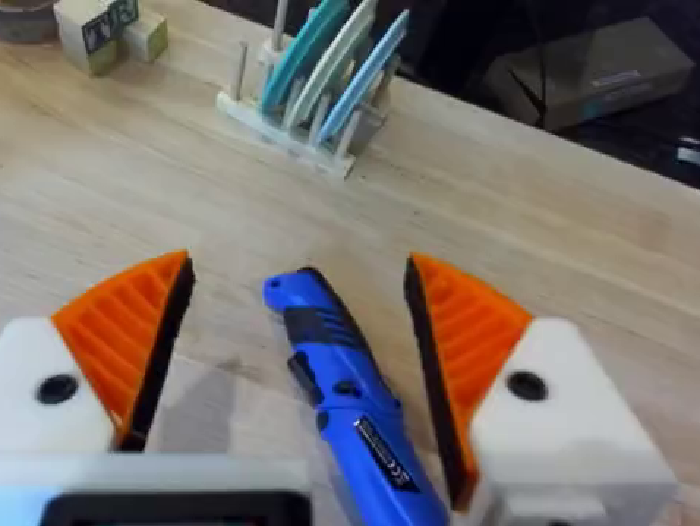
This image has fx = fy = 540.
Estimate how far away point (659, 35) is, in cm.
175.5
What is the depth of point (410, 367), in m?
0.384
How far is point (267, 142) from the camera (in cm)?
45.4
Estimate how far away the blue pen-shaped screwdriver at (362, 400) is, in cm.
33.8
